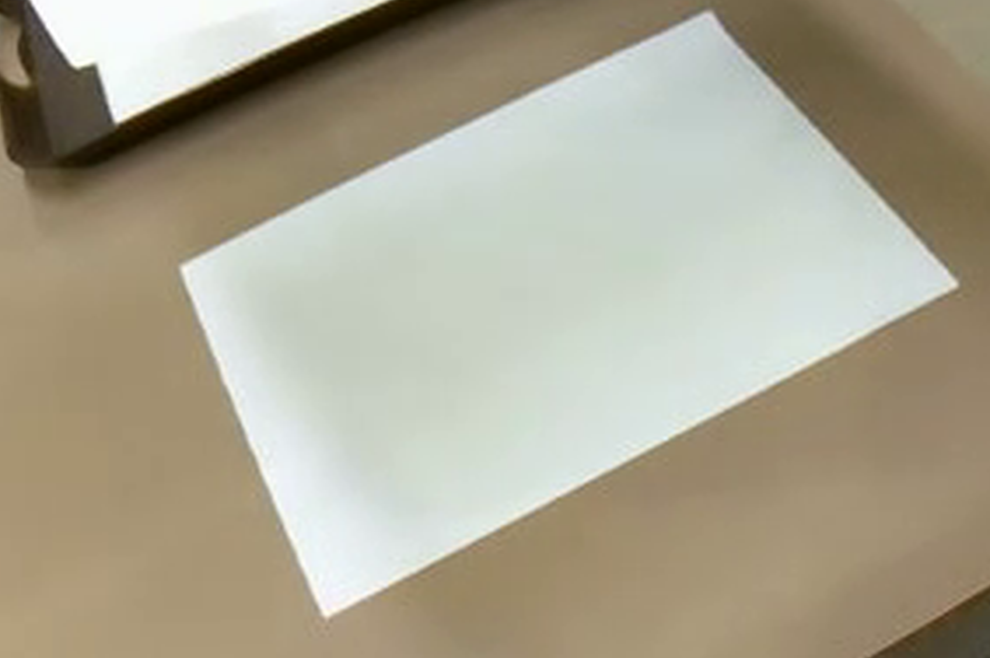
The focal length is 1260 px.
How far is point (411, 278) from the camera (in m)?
0.557
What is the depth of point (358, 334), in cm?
54.5
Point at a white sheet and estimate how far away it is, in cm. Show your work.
Position in the image: (599, 264)
Edge pixels: (249, 444), (828, 146)
Span in the image = sqrt((828 - 249)^2 + (444 - 146)^2) = 651 px
Actual span: about 29.4 cm
Distance from the camera = focal length * actual span / span in the image = 1260 * 29.4 / 651 = 56.9 cm
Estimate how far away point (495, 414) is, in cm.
51.3
